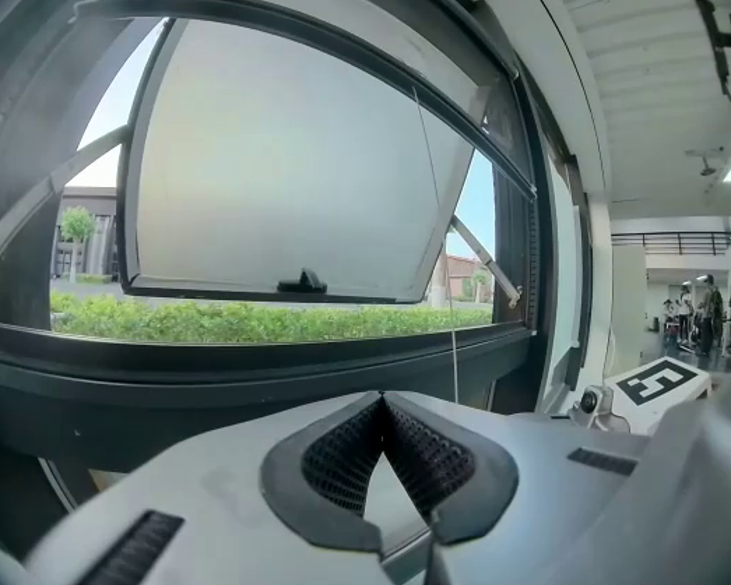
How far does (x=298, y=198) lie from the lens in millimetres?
425

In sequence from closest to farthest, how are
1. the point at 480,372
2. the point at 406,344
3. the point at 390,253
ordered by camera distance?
the point at 406,344 → the point at 480,372 → the point at 390,253

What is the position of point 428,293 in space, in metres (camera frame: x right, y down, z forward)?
(0.210, 0.005, 0.685)

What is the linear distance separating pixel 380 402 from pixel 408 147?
590 mm

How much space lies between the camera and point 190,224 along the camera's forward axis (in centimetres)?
34.2

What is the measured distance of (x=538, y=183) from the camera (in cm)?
38.3

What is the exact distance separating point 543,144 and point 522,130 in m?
0.067

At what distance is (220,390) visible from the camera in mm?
116

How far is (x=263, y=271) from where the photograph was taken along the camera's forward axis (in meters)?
0.450

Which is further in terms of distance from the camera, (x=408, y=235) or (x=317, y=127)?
(x=408, y=235)

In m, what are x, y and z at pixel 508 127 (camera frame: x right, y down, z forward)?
(0.390, -0.461, 0.421)

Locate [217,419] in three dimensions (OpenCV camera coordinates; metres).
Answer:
(-0.101, 0.086, 0.116)

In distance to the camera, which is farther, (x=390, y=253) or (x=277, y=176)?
(x=390, y=253)

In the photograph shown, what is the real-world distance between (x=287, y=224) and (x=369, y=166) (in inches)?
9.36

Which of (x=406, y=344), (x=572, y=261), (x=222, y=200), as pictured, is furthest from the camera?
(x=572, y=261)

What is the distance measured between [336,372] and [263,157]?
1.391ft

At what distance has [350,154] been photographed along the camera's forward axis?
43.0 centimetres

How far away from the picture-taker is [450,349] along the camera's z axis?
241 millimetres

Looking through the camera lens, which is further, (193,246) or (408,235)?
(408,235)

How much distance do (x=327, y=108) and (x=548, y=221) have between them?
0.557 meters

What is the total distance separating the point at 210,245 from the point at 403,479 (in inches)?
19.05

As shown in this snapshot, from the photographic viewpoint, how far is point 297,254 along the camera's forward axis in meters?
0.472

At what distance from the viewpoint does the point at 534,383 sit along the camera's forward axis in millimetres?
401
